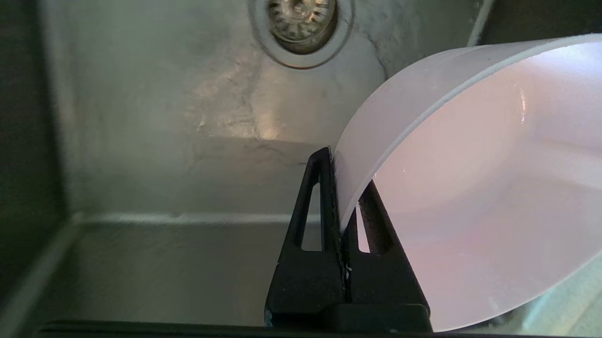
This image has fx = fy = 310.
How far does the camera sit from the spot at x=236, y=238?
Somewhere near 35.8 cm.

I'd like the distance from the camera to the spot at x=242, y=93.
Estimated at 34.4 cm.

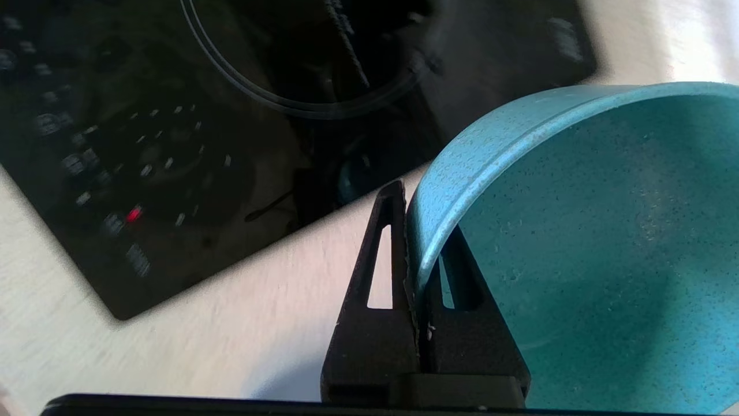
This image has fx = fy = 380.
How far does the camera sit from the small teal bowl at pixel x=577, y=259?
Somewhere near 17.4 cm.

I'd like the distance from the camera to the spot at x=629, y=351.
Estimated at 16.7 cm.

